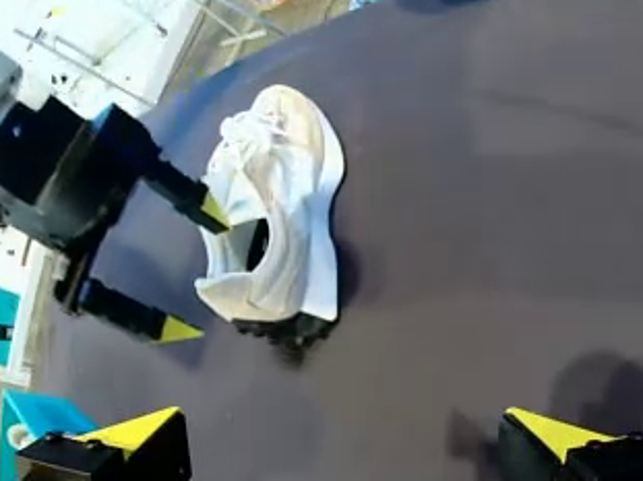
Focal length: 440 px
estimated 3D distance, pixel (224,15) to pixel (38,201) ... 3065 mm
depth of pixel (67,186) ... 194 mm
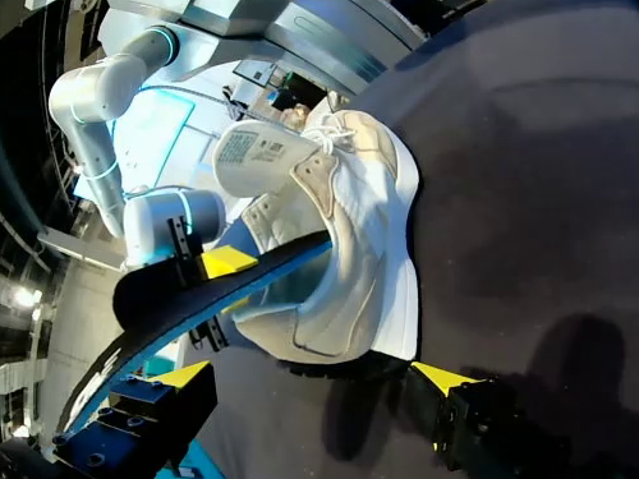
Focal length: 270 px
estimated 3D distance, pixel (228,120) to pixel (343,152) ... 3332 mm
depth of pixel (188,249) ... 235 mm
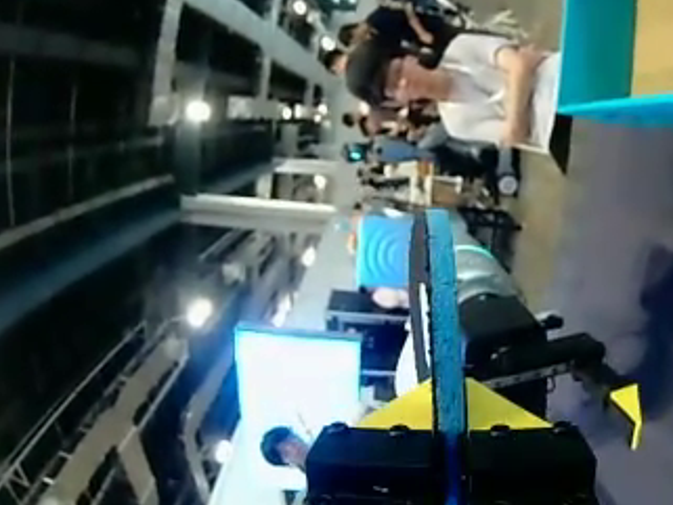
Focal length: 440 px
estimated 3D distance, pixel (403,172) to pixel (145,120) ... 3597 mm
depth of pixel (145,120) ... 5499 mm
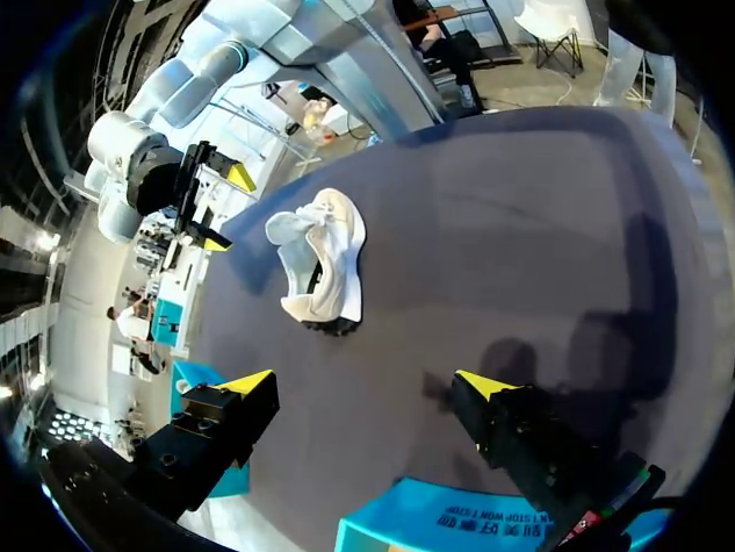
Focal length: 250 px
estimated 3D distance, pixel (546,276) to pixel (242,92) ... 3667 mm
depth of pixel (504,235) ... 303 mm
